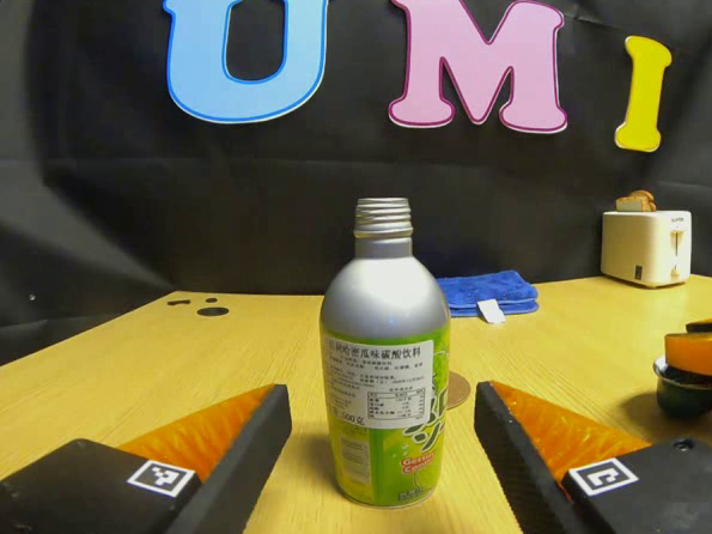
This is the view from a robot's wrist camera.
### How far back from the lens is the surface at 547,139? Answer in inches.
roughly 22.4 inches

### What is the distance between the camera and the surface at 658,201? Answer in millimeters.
roughly 606 millimeters

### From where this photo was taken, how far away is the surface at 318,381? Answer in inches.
roughly 13.8 inches

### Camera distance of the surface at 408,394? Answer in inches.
roughly 5.9 inches

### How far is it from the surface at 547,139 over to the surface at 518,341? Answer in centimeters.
roughly 40.8 centimeters

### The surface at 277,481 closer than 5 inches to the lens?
no

